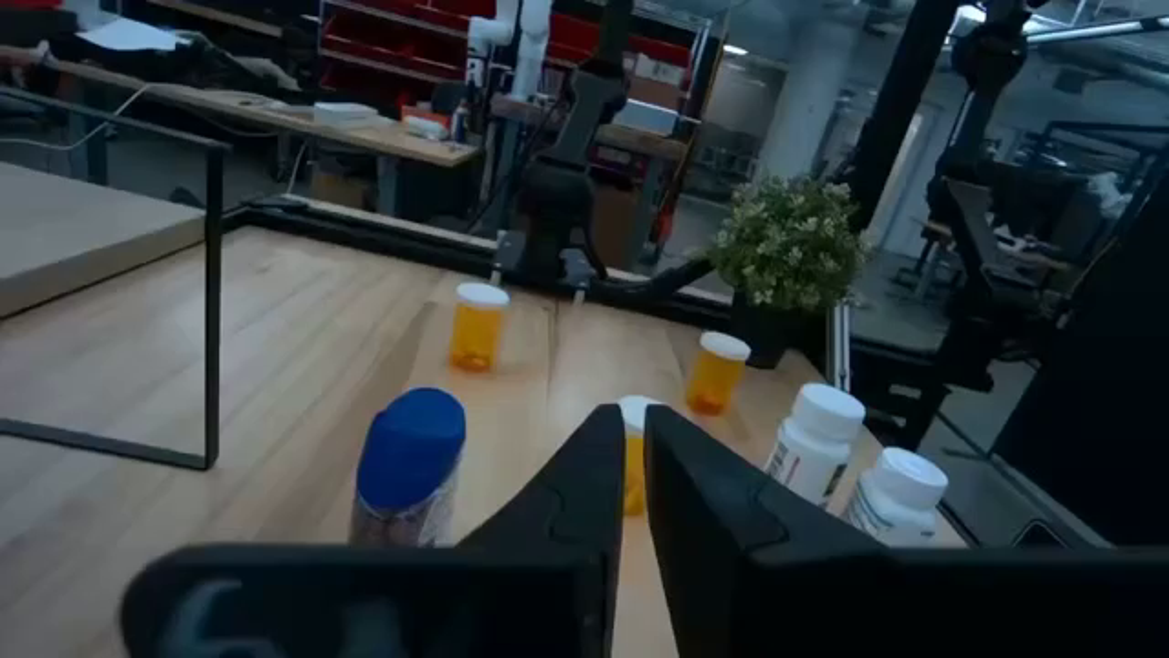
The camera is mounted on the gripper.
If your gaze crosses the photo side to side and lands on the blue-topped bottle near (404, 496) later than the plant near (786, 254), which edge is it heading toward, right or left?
left
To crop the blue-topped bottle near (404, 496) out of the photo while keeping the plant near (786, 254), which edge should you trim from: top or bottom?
bottom
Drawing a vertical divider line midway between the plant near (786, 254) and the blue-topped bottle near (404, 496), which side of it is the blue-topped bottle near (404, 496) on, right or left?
left
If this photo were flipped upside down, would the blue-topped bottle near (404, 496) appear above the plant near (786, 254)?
yes
